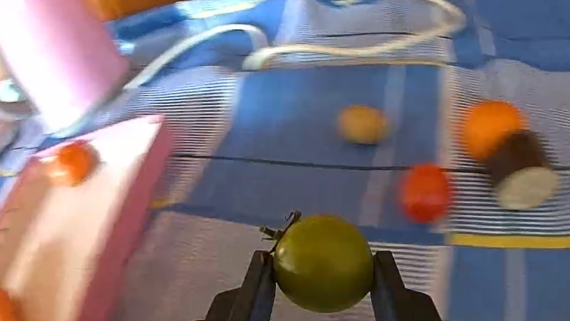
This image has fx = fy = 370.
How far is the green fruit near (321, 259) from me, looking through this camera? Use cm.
About 10.8 cm.
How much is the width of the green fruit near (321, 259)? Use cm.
It's about 3.1 cm across.
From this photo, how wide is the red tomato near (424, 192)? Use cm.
2.6 cm
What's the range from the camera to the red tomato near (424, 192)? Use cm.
17.5 cm or so.
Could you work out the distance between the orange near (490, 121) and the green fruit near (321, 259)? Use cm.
Best guess: 13.0 cm.
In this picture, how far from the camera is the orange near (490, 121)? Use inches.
The camera is 7.3 in from the orange near (490, 121).
